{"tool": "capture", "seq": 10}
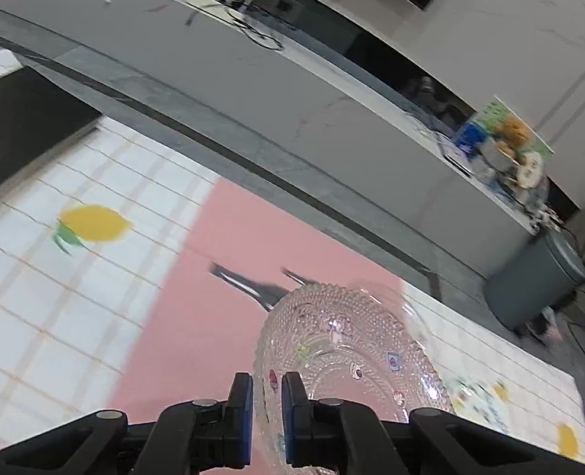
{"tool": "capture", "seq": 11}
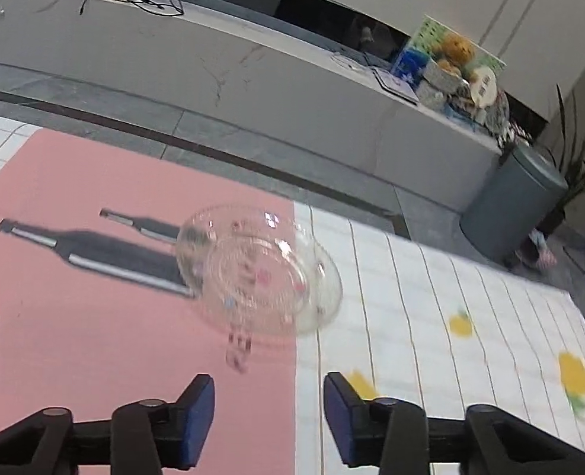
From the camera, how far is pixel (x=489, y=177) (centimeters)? 158.0 centimeters.
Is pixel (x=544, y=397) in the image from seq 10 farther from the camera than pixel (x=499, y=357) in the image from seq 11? Yes.
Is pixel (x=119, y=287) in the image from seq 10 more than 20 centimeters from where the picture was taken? Yes.
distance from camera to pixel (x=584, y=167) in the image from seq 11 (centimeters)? 164.5 centimeters.
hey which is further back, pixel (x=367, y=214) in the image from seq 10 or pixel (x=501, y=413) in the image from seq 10 Pixel (x=367, y=214) in the image from seq 10.
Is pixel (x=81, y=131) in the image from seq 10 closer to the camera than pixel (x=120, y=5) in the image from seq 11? Yes.
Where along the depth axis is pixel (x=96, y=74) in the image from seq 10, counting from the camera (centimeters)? 131.1 centimeters.
